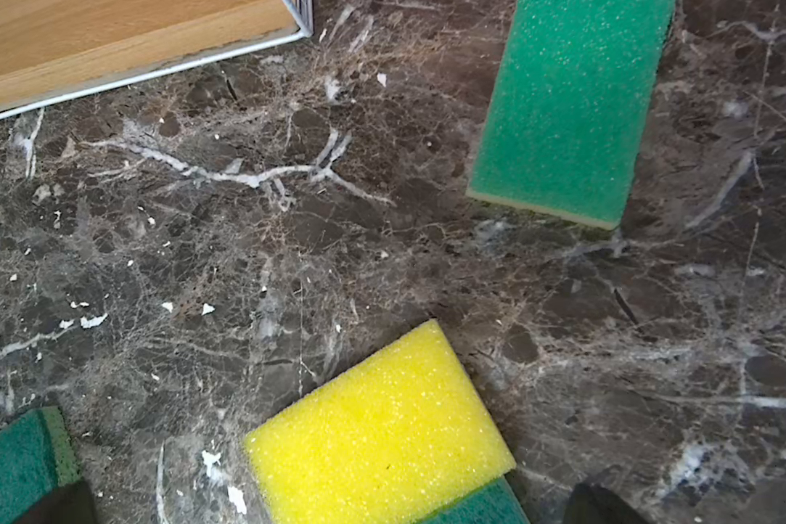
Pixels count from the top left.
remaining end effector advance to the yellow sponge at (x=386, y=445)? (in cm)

9.9 centimeters along the approach axis.

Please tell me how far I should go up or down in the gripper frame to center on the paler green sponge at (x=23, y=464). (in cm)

Move the gripper 15.9 centimeters down.

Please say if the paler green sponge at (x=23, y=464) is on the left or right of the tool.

That's left.

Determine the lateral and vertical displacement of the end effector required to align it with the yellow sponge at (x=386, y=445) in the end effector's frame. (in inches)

Move 1.2 inches to the right and 3.8 inches down.

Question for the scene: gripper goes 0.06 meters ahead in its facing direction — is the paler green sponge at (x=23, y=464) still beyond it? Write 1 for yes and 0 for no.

1

